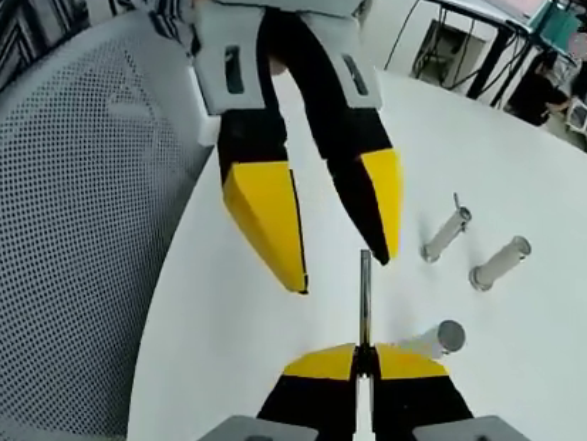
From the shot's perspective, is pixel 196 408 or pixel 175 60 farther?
pixel 175 60

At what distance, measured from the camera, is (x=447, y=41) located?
75.26 inches

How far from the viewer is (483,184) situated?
31.6cm

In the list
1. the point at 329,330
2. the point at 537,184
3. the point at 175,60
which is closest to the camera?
the point at 329,330

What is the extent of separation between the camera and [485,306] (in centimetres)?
21.9

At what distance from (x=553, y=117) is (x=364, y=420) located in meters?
2.521

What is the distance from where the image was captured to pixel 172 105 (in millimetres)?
263

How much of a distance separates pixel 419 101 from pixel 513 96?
1.910 m

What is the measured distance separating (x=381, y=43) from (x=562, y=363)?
6.369 feet

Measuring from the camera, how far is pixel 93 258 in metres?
0.188

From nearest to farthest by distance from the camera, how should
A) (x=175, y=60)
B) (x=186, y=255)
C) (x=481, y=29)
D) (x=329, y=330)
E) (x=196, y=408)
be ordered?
1. (x=196, y=408)
2. (x=329, y=330)
3. (x=186, y=255)
4. (x=175, y=60)
5. (x=481, y=29)

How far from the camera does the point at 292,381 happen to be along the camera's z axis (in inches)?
3.12

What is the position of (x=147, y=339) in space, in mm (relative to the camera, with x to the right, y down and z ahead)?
(-106, 82, 183)

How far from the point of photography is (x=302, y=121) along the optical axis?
0.339 metres

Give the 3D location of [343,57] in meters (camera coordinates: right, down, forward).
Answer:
(0.022, -0.080, 0.132)

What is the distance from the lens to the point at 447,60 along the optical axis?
202.8 centimetres

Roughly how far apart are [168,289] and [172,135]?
0.145m

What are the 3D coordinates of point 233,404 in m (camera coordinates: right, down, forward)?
(-0.043, 0.117, 0.166)

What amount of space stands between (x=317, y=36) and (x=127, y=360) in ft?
0.862

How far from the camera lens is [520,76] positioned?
1423 millimetres

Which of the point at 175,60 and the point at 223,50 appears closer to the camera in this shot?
the point at 223,50

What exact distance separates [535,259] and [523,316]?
82 millimetres

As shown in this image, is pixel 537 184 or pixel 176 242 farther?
pixel 537 184
